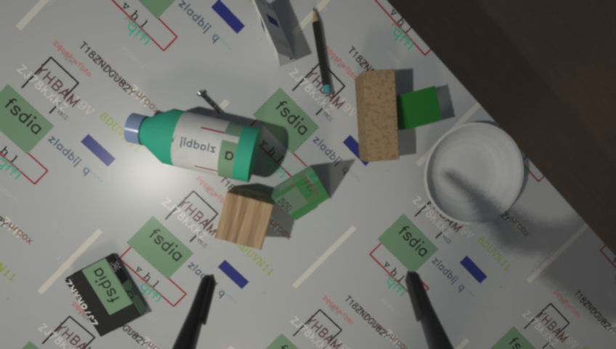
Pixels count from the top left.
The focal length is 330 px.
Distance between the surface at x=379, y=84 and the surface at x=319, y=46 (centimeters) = 8.0
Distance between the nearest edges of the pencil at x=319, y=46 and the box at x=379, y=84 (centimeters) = 2.7
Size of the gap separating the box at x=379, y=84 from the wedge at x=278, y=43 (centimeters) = 6.8
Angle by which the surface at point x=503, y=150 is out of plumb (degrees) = 43
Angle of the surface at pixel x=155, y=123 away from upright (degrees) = 50
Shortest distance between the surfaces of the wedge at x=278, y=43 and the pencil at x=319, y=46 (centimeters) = 2.4
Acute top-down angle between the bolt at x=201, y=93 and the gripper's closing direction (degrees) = 46
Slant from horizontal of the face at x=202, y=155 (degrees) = 20
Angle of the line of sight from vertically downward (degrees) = 6
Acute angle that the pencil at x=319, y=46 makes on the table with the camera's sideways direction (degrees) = 80
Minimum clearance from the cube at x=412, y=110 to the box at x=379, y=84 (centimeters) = 0.8
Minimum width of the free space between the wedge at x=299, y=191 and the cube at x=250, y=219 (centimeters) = 0.5
